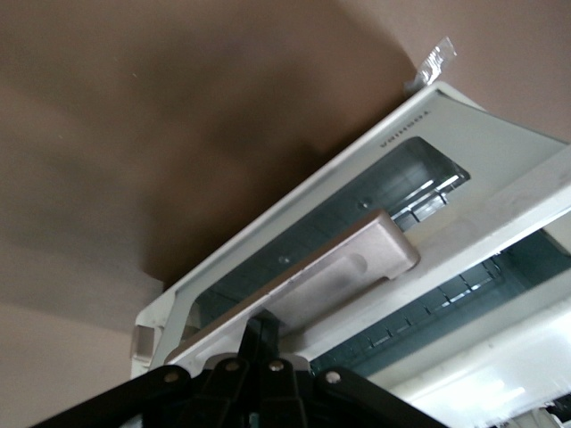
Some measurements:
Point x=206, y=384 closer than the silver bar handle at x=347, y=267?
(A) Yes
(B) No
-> A
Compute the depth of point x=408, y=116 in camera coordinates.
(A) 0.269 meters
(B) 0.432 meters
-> A
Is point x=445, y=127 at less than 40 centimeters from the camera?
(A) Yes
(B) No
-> A
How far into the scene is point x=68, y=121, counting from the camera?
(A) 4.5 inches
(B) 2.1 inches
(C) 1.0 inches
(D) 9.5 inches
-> D
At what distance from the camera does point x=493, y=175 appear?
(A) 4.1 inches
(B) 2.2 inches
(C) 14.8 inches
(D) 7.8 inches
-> D
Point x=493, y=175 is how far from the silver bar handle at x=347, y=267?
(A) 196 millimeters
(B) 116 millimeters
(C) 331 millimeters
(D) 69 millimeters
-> B
